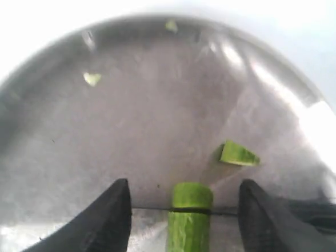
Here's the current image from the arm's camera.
Give me the side offset to the lengthwise vegetable seen at (188, 234), measured from the fingertips. (in centimeters) Answer in JSON. Positive means right. Answer: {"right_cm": 0.2}
fingertips to the lengthwise vegetable seen at (188, 234), forward component along the approach axis only? (in centimeters) Answer in JSON. Answer: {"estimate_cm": 2.6}
Relative to the claw's center line in the wrist camera, how far up or down is the lengthwise vegetable seen at (188, 234)? (in centimeters) Answer in JSON. Positive means down. Answer: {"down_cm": 4.2}
